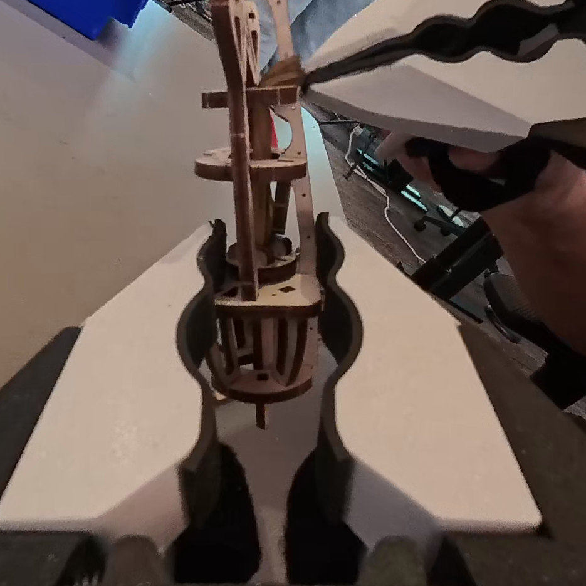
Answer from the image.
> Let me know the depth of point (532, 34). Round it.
16 centimetres.
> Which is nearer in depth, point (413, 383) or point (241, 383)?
Point (413, 383).
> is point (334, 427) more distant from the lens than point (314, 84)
No.
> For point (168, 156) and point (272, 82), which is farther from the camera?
Point (168, 156).
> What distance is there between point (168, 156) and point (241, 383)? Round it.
24 centimetres.
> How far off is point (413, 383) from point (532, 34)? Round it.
14 centimetres.
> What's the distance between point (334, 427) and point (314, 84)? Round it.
9 centimetres.
